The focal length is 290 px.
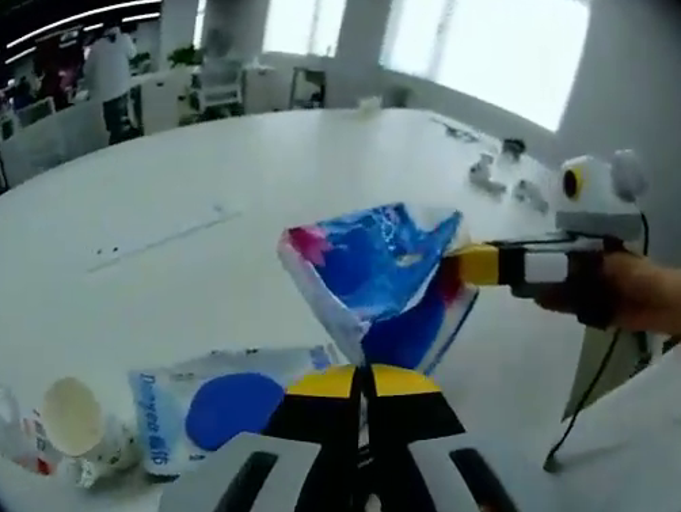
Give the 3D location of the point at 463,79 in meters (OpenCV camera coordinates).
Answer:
(0.980, -1.414, 1.852)

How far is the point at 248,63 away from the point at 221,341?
3246mm

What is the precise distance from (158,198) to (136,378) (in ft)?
1.26

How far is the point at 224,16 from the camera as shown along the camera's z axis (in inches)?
144.15

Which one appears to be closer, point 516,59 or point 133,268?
point 133,268

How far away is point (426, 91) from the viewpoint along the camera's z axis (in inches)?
83.49

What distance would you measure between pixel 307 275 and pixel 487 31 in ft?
8.14

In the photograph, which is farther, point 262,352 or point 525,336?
point 525,336

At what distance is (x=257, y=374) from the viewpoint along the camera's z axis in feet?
0.85

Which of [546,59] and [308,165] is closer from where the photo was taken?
[308,165]

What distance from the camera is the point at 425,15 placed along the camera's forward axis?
1762 millimetres

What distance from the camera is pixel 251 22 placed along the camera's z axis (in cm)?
326.1

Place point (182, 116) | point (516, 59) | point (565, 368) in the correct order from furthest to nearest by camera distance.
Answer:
1. point (182, 116)
2. point (516, 59)
3. point (565, 368)

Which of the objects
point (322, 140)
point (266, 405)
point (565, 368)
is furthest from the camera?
point (322, 140)

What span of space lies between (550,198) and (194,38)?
590.3 centimetres

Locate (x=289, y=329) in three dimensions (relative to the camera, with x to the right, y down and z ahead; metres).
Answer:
(-0.058, 0.084, 0.321)

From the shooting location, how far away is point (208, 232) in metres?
0.42

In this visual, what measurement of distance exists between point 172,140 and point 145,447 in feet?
2.67

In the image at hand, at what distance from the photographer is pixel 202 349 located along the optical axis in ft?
0.90

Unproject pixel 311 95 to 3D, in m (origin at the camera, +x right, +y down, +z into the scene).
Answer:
(-0.319, -1.662, 2.671)

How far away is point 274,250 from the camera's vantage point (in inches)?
16.48

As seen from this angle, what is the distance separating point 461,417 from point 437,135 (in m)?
1.18

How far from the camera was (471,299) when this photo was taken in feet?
0.68
